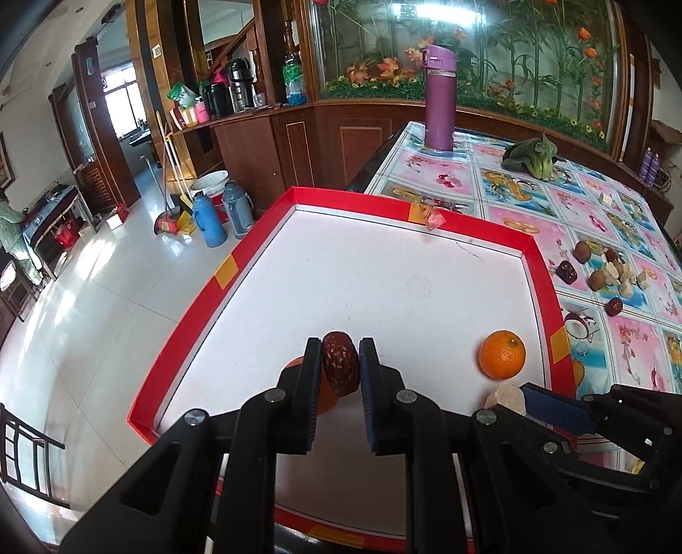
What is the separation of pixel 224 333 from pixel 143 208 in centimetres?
309.3

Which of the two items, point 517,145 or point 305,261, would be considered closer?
point 305,261

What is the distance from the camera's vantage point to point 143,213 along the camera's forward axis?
2.167 metres

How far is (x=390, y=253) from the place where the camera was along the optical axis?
22.8cm

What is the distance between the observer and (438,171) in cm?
37.7

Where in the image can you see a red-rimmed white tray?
[205, 301]

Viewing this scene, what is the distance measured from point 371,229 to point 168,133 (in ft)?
6.352

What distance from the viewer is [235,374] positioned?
0.155 meters

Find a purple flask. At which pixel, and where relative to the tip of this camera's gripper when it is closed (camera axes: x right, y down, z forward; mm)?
(439, 98), offset (193, -381, 252)

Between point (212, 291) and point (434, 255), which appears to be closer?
point (212, 291)

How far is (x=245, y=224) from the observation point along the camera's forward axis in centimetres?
151.7

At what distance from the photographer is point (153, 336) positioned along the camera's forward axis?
1088 millimetres

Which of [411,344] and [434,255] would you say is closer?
[411,344]

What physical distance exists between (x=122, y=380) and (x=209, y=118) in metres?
1.538

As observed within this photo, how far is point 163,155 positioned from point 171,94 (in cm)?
52.4

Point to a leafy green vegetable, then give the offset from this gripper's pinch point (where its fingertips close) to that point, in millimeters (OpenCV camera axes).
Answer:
[535, 158], offset (366, -262, 212)

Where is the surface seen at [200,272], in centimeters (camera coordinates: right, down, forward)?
(-80.4, -4.7, 138.7)

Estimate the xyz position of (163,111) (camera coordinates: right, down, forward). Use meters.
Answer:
(-1.234, -1.198, 1.243)

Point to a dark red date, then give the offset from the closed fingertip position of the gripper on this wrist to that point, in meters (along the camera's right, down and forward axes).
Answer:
(340, 369), offset (0.001, 0.003, -0.024)

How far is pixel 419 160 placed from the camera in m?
0.409

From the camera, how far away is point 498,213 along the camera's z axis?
0.287 meters
